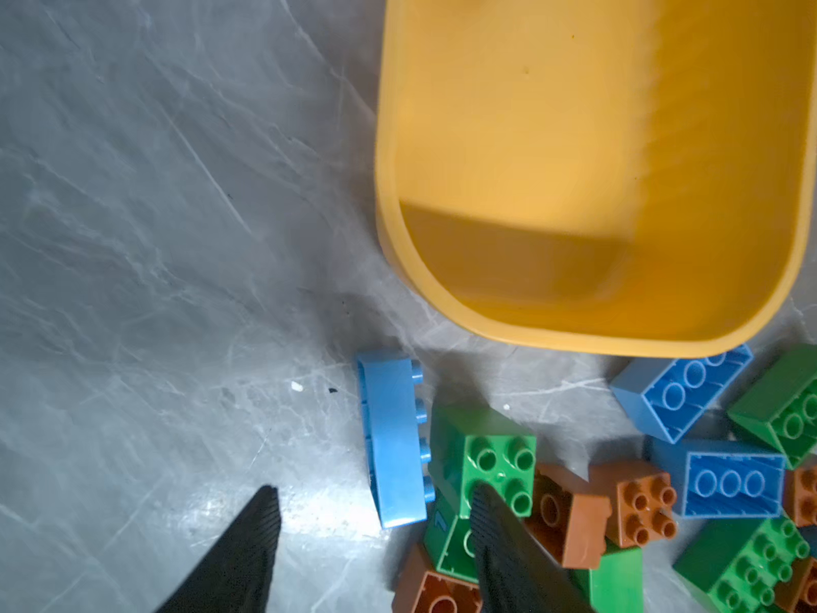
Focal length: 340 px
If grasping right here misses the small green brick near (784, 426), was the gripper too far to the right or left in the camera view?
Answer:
Left.
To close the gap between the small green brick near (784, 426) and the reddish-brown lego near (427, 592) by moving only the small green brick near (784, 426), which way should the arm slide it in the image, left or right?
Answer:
Left.
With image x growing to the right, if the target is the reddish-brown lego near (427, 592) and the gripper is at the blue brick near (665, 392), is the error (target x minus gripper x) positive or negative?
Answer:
Negative.
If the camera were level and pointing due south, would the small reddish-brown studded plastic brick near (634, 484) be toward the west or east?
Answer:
West.
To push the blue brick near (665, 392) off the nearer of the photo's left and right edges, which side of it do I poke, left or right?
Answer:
Left.
